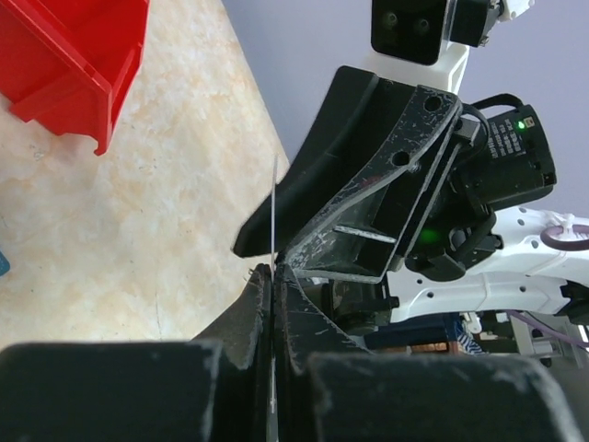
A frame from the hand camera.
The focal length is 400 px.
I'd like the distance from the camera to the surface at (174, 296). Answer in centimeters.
37.4
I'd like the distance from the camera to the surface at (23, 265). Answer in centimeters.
25.1
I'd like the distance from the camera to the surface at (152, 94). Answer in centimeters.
41.5
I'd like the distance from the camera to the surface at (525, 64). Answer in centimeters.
61.4
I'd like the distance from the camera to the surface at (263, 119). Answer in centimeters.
67.3
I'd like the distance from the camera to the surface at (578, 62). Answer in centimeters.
59.5
